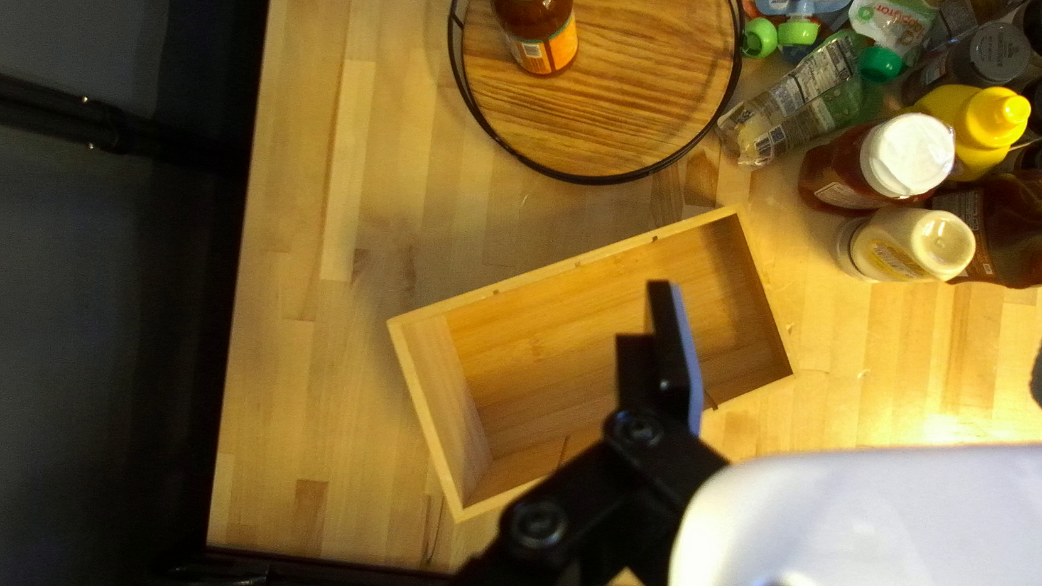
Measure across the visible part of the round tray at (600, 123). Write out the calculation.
Real span: about 24.4 cm
Opposite edges: (449, 45), (738, 45)
Span in the image = 738 - 449 = 289 px
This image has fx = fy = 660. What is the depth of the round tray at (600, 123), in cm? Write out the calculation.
Depth = focal length * real span / span in the image = 660 * 24.4 / 289 = 55.7 cm
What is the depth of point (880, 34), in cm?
52.0
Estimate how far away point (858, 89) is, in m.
0.549
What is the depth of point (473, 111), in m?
0.548
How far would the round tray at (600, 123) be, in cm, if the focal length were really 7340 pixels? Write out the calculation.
Depth = focal length * real span / span in the image = 7340 * 24.4 / 289 = 619.7 cm
